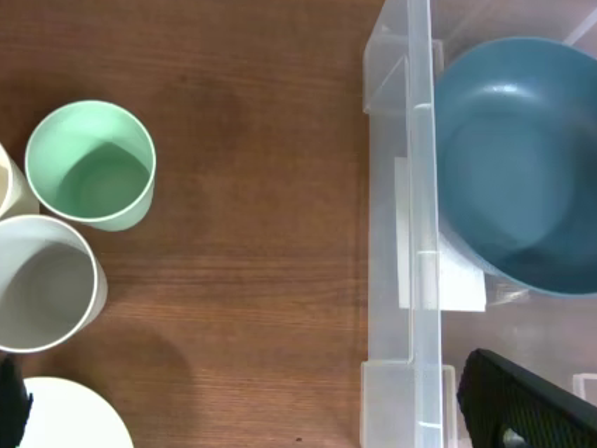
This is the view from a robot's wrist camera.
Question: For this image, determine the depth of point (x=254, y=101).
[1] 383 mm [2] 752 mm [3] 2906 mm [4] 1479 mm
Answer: [1] 383 mm

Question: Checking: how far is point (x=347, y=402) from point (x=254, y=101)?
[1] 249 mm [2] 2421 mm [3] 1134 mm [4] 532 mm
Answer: [1] 249 mm

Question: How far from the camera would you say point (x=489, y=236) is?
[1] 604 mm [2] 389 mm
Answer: [2] 389 mm

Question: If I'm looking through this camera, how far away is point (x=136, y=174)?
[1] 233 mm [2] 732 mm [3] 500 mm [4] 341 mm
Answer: [4] 341 mm

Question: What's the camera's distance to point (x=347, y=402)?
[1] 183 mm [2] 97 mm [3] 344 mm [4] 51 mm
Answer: [3] 344 mm

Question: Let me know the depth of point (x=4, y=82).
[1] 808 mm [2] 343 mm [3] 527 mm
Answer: [2] 343 mm

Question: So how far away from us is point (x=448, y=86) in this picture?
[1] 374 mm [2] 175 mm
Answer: [1] 374 mm

